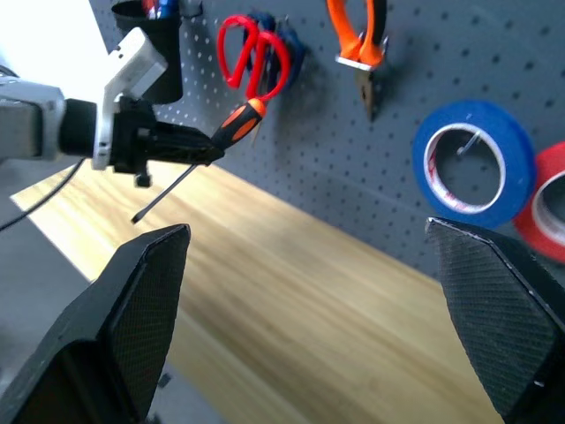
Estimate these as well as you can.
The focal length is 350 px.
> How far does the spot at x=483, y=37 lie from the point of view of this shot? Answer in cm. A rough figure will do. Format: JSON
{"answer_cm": 28}
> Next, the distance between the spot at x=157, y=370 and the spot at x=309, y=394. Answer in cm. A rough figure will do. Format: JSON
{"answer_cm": 33}
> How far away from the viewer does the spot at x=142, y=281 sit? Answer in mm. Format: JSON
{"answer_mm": 71}
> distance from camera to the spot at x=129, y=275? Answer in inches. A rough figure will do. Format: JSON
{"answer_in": 3}
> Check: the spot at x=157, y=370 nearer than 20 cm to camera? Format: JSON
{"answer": true}
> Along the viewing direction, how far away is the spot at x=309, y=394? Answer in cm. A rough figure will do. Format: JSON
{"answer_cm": 36}
